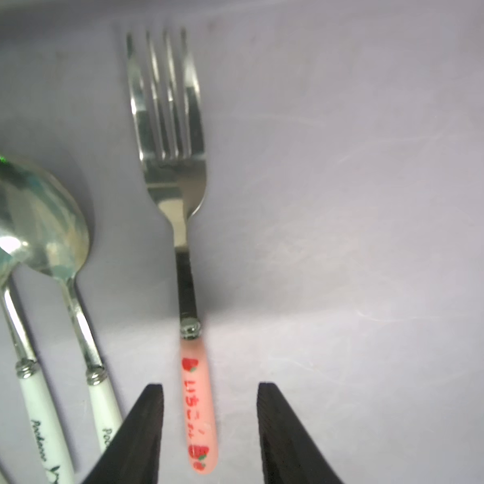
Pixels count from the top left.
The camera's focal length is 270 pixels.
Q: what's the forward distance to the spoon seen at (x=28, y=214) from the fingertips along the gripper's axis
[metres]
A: 0.020 metres
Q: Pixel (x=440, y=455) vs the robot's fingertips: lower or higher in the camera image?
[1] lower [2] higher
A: [1]
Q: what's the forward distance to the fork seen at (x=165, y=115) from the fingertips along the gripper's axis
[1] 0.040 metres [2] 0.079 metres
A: [1]
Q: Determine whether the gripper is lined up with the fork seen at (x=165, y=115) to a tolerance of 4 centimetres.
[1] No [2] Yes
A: [1]
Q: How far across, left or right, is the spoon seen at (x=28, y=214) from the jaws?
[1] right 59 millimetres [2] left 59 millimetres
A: [2]
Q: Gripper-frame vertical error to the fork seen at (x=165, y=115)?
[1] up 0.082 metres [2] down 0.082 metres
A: [1]
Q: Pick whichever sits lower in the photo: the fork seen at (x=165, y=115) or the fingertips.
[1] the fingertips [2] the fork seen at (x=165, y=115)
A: [1]
